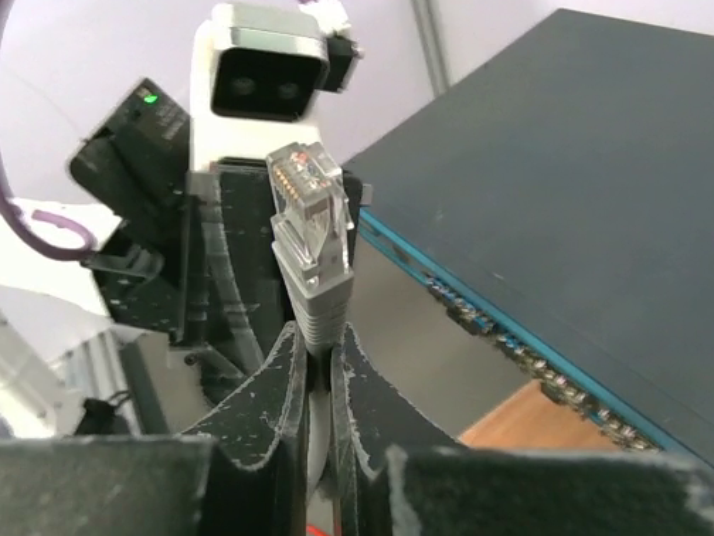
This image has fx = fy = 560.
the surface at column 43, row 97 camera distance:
72.6 centimetres
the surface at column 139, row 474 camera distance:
3.3 centimetres
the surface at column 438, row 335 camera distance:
71.7 centimetres
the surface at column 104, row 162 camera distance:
27.1 centimetres
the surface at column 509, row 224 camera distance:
36.9 centimetres
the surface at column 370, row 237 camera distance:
44.4 centimetres
